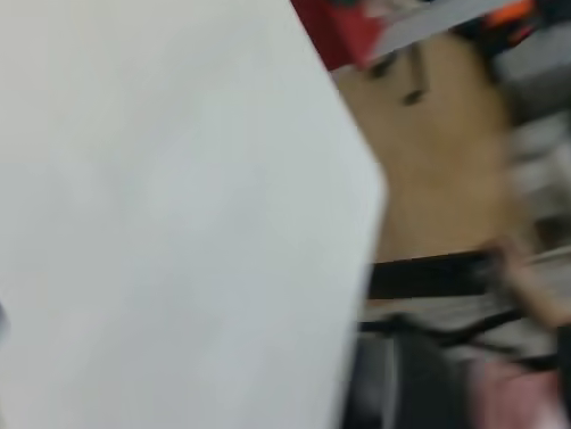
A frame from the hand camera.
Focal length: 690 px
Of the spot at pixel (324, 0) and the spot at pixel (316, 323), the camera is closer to the spot at pixel (316, 323).
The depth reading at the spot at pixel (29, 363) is 0.33 m.
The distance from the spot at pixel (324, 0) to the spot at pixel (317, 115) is 0.73 m.
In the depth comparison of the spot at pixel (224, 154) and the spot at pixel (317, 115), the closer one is the spot at pixel (224, 154).
